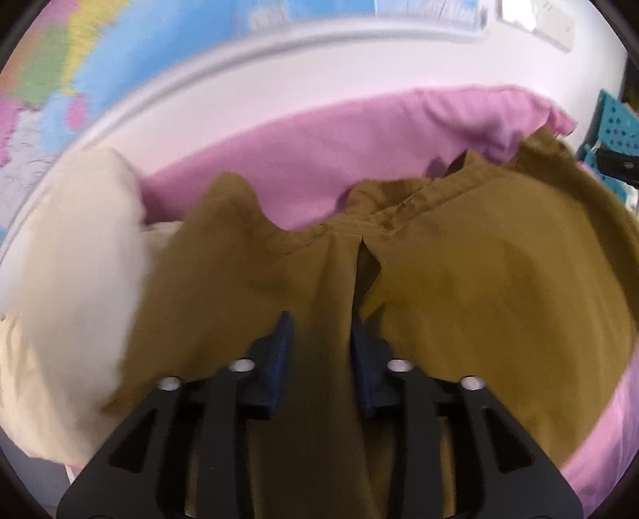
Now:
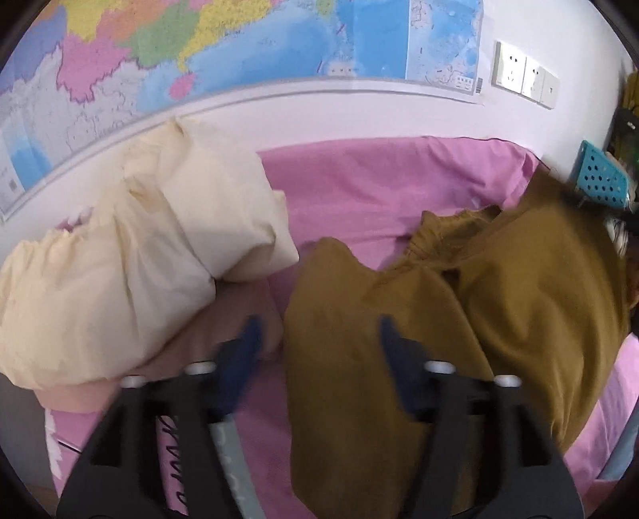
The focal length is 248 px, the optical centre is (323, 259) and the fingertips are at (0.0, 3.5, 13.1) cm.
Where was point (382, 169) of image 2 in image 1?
[362, 146]
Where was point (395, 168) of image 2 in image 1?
[382, 141]
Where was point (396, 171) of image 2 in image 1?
[384, 145]
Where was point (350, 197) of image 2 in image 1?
[320, 195]
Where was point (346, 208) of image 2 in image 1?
[317, 210]
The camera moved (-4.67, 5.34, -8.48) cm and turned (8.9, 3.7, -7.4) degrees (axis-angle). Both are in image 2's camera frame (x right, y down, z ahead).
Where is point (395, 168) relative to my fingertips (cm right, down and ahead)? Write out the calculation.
Same point in image 1: (382, 141)
Lens distortion: large, but it has little effect on this depth
Corrected for the turn = (382, 141) rotated by (-8.9, -3.7, 7.4) degrees = (374, 193)
Shift in y = 193 − 168 = 25 px
Pixels from centre = 193 − 259 = -66 px
Depth = (focal length × move down − pixels from centre × move ahead) ÷ shift = (248 × 5.34 − (-66) × (-8.48)) ÷ 25 = (1324.32 − 559.68) ÷ 25 = 764.64 ÷ 25 = 30.6 cm
Right of the camera ≈ 9.8 cm
Down from the camera ≈ -12.2 cm
From the fingertips = (right, down, depth) − fingertips = (9.8, -12.2, 30.6) − (0.0, 3.5, 13.1) = (9.8, -15.7, 17.5) cm
If I closed now, would that point be between the fingertips? no
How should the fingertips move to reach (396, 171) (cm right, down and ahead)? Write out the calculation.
Same point in image 1: (384, 145)
Lens distortion: large, but it has little effect on this depth
Corrected for the turn = (384, 145) rotated by (-8.9, -3.7, 7.4) degrees = (375, 197)
Shift in y = 197 − 171 = 26 px
Pixels from centre = 197 − 259 = -62 px
Depth = (focal length × move down − pixels from centre × move ahead) ÷ shift = (248 × 5.34 − (-62) × (-8.48)) ÷ 26 = (1324.32 − 525.76) ÷ 26 = 798.56 ÷ 26 = 30.7 cm
Right of the camera ≈ 9.9 cm
Down from the camera ≈ -11.8 cm
From the fingertips = (right, down, depth) − fingertips = (9.9, -11.8, 30.7) − (0.0, 3.5, 13.1) = (9.9, -15.3, 17.6) cm
If I closed now, would that point be between the fingertips? no
